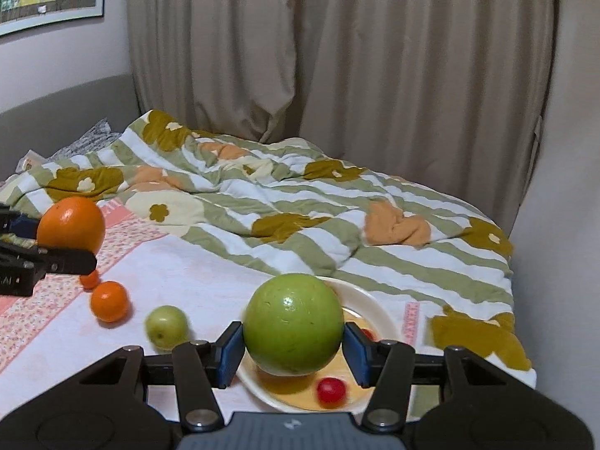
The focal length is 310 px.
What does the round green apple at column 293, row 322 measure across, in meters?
0.044 m
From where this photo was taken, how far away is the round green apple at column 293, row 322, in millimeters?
122 mm
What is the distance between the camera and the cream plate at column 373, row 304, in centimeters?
38.9 cm
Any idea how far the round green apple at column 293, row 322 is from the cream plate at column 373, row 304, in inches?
11.4 in
